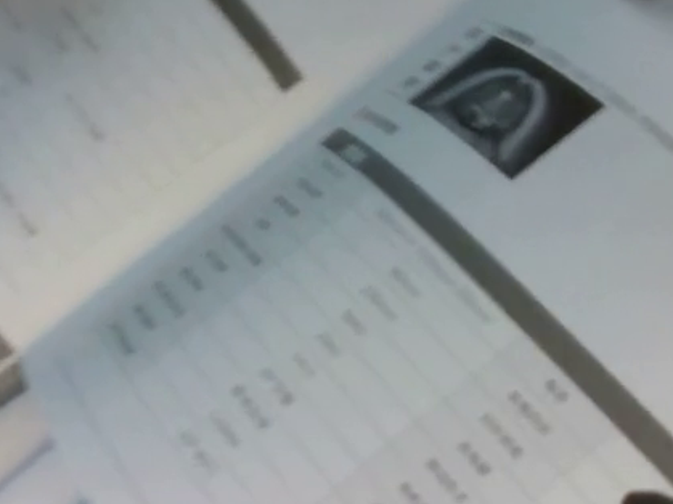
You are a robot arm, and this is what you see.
The camera depth at the spot at pixel (590, 150) is 26 centimeters.
Of the spot at pixel (447, 381) and the spot at pixel (84, 331), nearest the camera position is the spot at pixel (447, 381).
Looking through the camera, the spot at pixel (383, 337) is about 24 centimeters away.
The z-distance from the camera to the spot at pixel (450, 20) is 30 centimeters.
